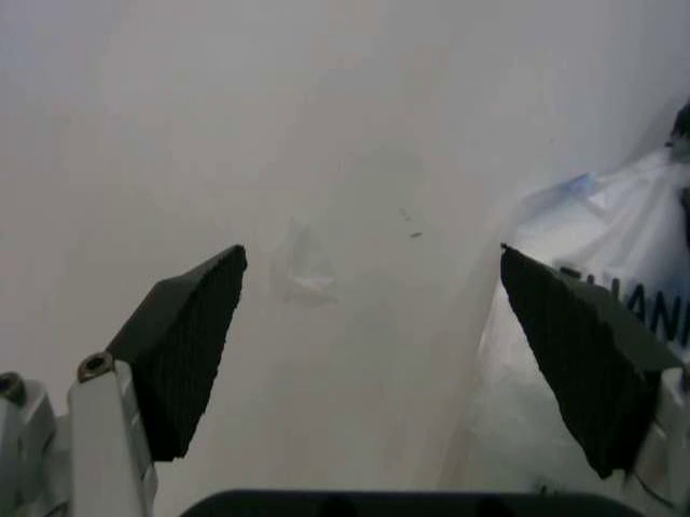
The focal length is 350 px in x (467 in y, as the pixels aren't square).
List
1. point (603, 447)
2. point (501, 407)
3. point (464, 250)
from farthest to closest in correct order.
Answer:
point (464, 250), point (501, 407), point (603, 447)

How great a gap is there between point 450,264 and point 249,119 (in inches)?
9.44

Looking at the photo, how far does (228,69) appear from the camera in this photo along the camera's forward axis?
1.159ft

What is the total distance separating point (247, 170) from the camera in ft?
1.21

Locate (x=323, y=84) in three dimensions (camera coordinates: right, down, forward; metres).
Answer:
(-0.020, -0.133, 0.353)

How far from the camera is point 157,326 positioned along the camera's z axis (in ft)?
0.28

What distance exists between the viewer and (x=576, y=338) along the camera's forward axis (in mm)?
91

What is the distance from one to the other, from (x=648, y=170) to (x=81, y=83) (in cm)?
56.4

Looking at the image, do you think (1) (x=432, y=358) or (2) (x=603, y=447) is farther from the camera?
(1) (x=432, y=358)

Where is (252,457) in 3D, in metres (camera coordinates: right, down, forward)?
(-0.108, 0.175, 0.413)

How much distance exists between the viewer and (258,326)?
1.284ft

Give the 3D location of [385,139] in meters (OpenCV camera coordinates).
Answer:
(0.043, -0.093, 0.358)

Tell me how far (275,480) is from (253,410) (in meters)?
0.07

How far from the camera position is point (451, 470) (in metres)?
0.33

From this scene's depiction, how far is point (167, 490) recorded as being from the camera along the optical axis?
1.386ft

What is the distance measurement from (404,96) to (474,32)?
0.08m

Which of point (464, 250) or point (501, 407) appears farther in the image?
point (464, 250)

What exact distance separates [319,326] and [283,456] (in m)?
0.13

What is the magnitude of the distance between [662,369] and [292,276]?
1.091ft

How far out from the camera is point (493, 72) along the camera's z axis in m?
0.35

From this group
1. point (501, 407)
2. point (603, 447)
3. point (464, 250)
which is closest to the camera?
point (603, 447)

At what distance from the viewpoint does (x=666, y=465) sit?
68 millimetres
